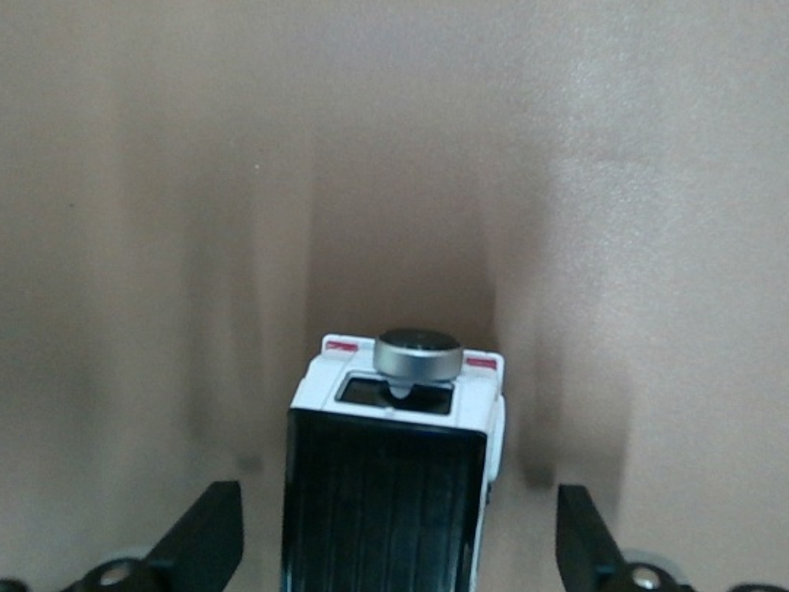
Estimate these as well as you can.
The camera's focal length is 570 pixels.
Q1. Does the grey round knob surpass 5 cm in width? (yes/no)
A1. No.

Q2. distance the grey round knob seen at column 417, row 355 and the white jeep toy seen at column 390, row 493
A2. About 3.0 cm.

Q3. Tell me the distance from the viewpoint to the white jeep toy.
A3. About 11.9 cm.

